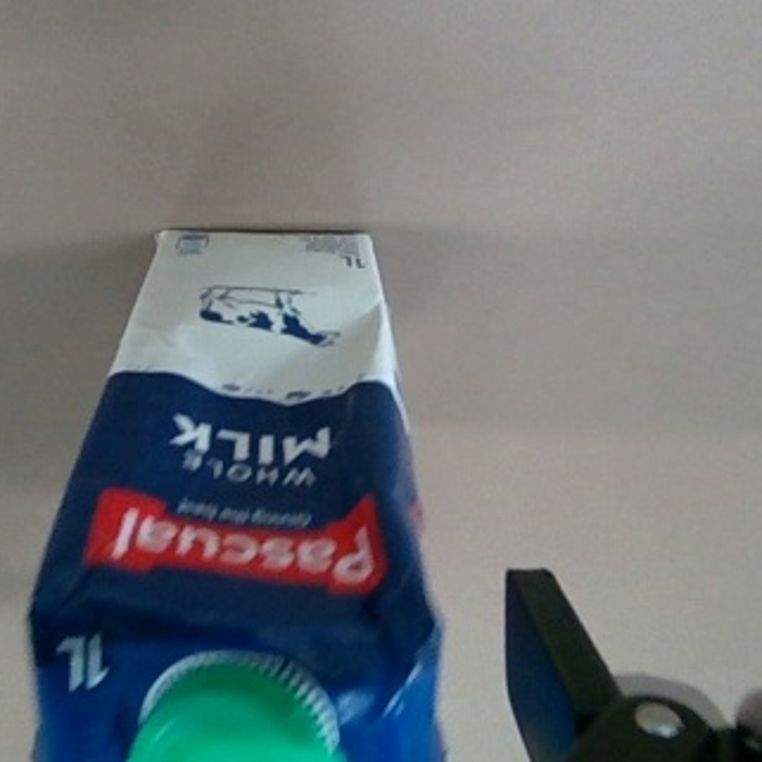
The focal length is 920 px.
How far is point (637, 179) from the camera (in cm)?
31.2
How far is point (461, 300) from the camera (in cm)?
33.0
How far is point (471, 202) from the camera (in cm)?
31.6
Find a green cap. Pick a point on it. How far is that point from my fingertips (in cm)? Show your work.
Where the fingertips would meet: at (234, 587), depth ≈ 16.4 cm
Green cap: at (238, 729), depth ≈ 15.3 cm
Forward = object depth - fingertip depth = 15.3 - 16.4 = -1.1 cm
Right of the fingertips ≈ 0.1 cm
Down from the fingertips ≈ 2.0 cm
Distance = √(forward² + right² + down²) = √((-1.1)² + 0.1² + 2.0²) = 2.3 cm
